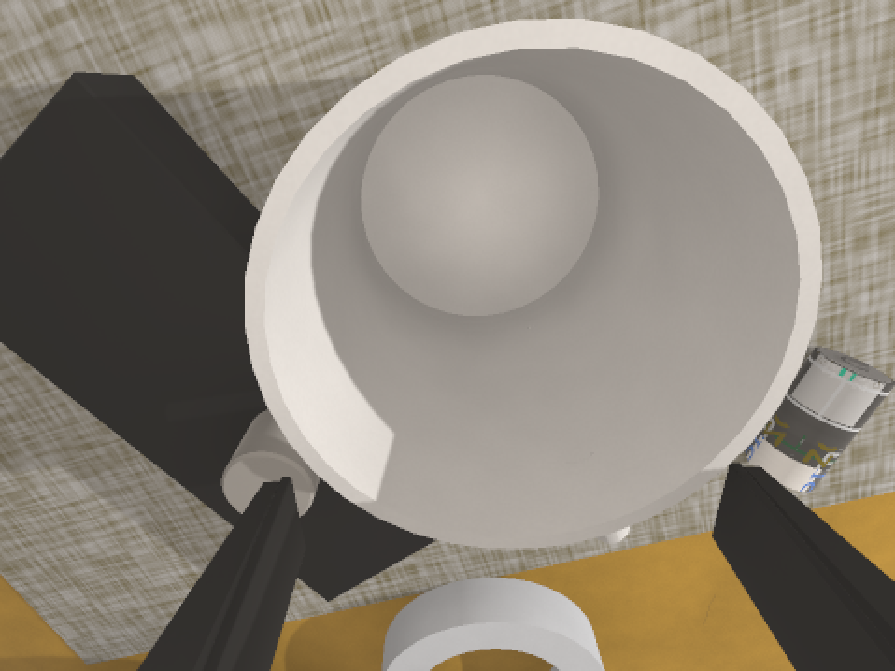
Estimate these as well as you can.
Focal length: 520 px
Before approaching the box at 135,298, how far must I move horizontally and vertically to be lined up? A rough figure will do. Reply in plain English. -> It needs 106 millimetres to the left and 11 millimetres up.
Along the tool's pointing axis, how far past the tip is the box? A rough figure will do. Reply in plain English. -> Roughly 78 millimetres.
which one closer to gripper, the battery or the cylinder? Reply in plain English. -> Looks like the cylinder.
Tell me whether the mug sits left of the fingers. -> no
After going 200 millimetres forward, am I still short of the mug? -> no
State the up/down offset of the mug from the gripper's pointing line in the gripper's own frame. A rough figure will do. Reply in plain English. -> Looks like 6 millimetres up.
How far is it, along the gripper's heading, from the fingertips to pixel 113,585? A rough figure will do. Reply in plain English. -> Roughly 110 millimetres.
